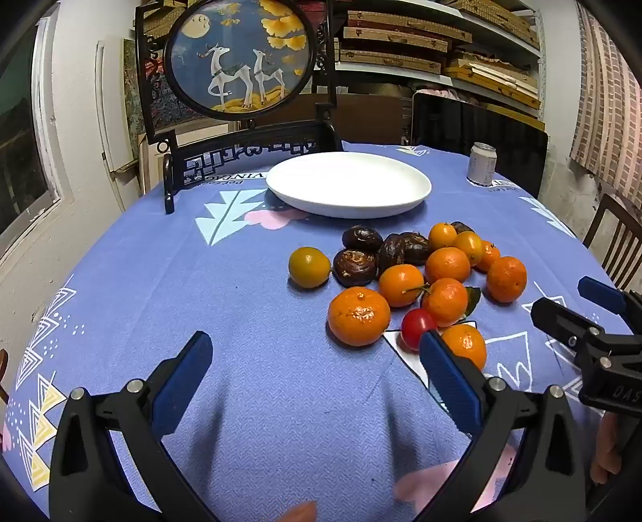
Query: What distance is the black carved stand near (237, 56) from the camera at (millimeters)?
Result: about 324 millimeters
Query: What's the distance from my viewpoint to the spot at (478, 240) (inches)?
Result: about 8.4 inches
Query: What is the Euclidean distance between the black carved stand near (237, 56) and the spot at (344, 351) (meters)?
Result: about 0.506 meters
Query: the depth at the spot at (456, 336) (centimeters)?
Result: about 13.9 centimeters
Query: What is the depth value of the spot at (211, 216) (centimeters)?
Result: about 33.3 centimeters
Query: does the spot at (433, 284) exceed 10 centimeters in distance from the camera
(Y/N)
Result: Y
